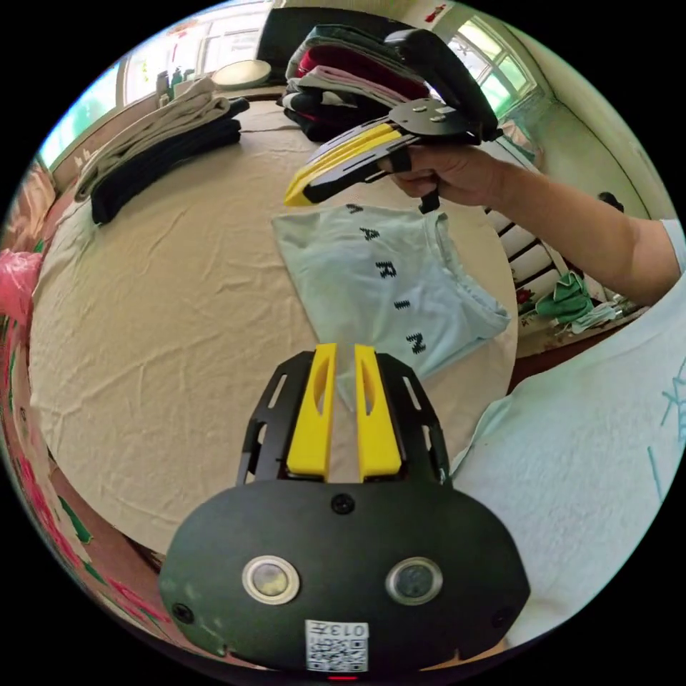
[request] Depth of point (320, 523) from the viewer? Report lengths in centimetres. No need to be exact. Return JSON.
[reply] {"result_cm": 4}
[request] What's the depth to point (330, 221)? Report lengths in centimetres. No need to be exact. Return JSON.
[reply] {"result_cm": 25}
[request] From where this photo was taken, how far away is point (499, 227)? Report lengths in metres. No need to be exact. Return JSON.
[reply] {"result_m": 0.67}
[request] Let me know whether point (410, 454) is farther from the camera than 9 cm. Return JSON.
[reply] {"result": false}
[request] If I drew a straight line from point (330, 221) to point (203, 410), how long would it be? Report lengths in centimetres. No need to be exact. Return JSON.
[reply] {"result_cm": 28}
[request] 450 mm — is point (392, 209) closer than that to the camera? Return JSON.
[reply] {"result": true}
